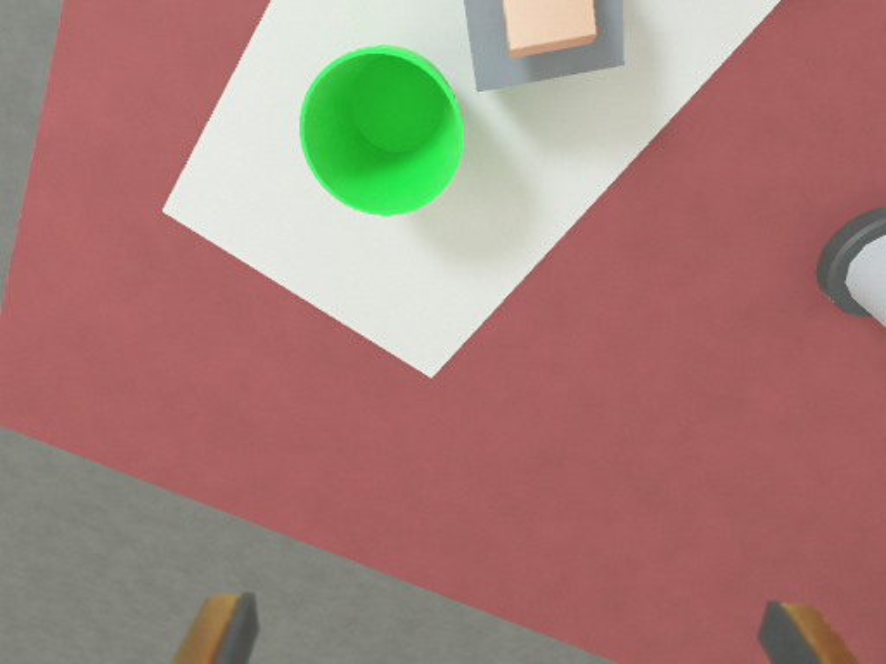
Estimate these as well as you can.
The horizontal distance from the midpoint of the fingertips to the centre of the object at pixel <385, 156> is 6 centimetres.
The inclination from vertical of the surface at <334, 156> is 7°.
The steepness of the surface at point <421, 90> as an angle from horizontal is 0°.
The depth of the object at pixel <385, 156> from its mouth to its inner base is 9 centimetres.
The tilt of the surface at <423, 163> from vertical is 9°.
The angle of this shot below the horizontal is 58°.
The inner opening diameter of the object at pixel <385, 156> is 9 centimetres.
